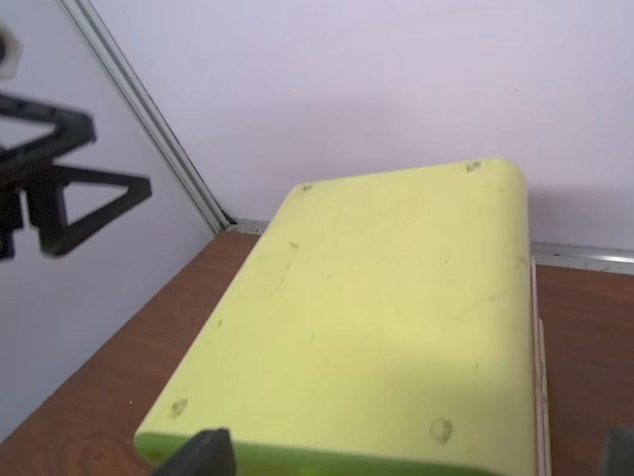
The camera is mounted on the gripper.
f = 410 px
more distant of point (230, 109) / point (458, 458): point (230, 109)
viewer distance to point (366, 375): 7.4 inches
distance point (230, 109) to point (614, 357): 23.3 inches
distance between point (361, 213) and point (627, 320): 12.1 inches
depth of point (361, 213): 11.2 inches
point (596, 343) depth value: 14.3 inches
